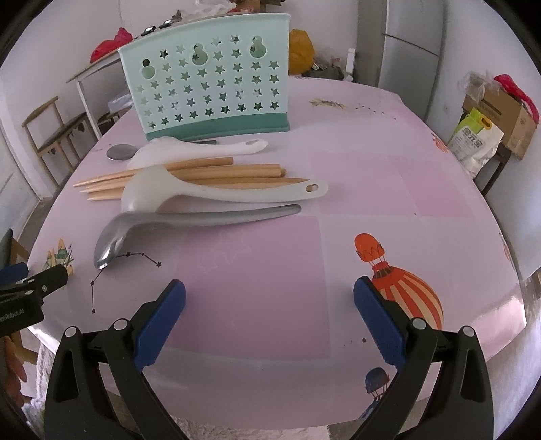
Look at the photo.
Is it more than 10 cm from the camera to the spot at (x=124, y=321)? Format: JSON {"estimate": false}
Do you think the spot at (x=383, y=338) or the holder @ (x=210, y=91) is closer to the camera? Format: JSON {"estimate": "spot at (x=383, y=338)"}
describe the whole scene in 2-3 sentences A pale pinkish table printed with hot air balloons has a pile of white and grey utensils and wooden sticks on its left side, with a perforated container at the far edge. Black gripper fingers with blue-grey pads come in from the bottom, and the right side of the table is clear. Behind it are a wooden chair on the left and a cardboard box with a yellow and white packet on the right.
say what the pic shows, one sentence A two-fingered gripper is over a pale round-edged table with white and grey utensils, wooden sticks and a perforated container on it.
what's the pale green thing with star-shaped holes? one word Basket
Guess how far the chopsticks @ (x=203, y=173) is from the lens. Measure in cm. Format: JSON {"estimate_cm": 17.1}
